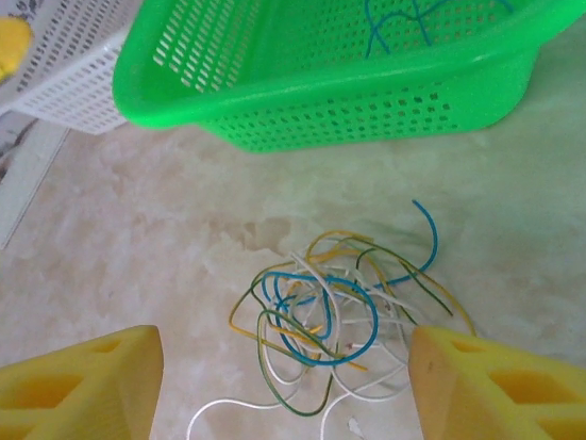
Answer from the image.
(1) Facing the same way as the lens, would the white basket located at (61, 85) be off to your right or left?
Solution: Left
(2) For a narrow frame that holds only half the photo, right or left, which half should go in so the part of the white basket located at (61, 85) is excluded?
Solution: Right
